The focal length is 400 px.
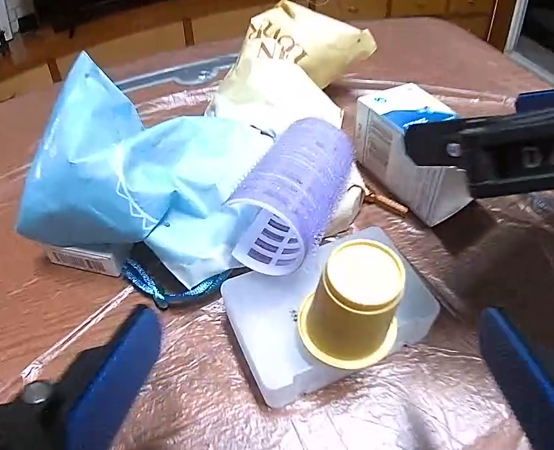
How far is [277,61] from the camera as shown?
9.44 inches

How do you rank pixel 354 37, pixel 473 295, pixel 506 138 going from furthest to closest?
pixel 354 37
pixel 473 295
pixel 506 138

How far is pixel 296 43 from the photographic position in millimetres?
249

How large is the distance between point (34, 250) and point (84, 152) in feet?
0.30

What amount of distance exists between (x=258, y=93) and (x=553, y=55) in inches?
122.13

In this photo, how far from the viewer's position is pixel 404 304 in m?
0.15

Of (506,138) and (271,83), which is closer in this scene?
(506,138)

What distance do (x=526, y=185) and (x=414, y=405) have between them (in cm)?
9.8

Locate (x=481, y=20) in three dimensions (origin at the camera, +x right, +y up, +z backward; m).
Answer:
(1.284, 1.304, -2.039)

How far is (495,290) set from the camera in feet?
0.58

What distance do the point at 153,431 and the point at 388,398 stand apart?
9.7cm

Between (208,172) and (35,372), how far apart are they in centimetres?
13.0

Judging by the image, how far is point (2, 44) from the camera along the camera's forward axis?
128.0cm

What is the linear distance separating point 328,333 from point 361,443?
53 millimetres

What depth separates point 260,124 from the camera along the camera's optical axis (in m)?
0.23

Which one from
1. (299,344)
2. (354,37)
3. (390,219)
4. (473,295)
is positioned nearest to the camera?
(299,344)

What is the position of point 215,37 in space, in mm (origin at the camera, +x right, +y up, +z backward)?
(-269, 772, -1507)

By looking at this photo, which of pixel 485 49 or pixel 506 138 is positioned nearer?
pixel 506 138

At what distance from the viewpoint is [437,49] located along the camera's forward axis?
14.61 inches

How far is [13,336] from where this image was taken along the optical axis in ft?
0.55

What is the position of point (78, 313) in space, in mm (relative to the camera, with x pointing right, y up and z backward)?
(-100, -45, -178)

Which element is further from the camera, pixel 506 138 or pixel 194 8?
pixel 194 8

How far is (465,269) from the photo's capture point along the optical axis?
18.6 centimetres
